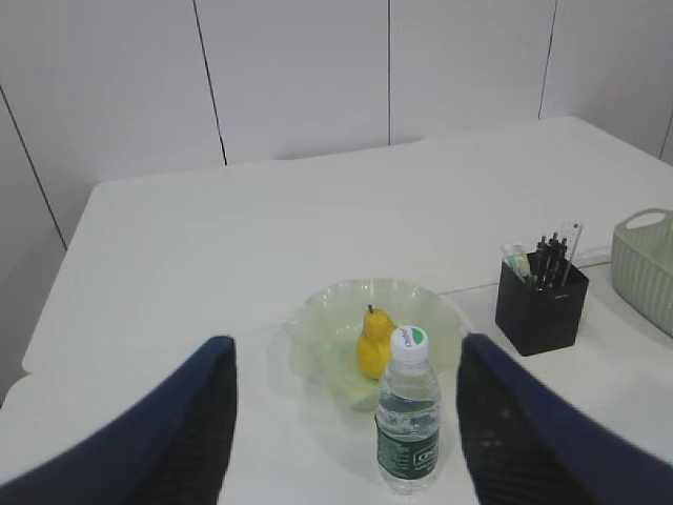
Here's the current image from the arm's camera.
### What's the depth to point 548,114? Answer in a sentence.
The distance between the lens and point 548,114 is 133.7 cm.

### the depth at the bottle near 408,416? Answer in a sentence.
In camera coordinates, the bottle near 408,416 has a depth of 45.4 cm.

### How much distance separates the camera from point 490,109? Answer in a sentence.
The distance from the camera to point 490,109 is 129.9 cm.

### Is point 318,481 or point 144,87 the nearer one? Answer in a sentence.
Between point 318,481 and point 144,87, the one that comes first in depth is point 318,481.

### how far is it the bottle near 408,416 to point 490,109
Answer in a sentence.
The straight-line distance between the bottle near 408,416 and point 490,109 is 101.9 cm.

